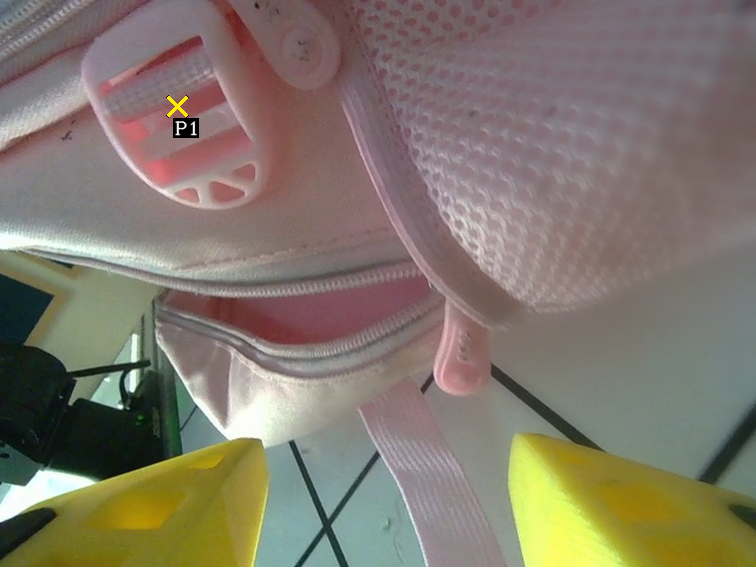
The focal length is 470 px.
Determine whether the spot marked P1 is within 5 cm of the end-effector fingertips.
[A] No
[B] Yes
[A]
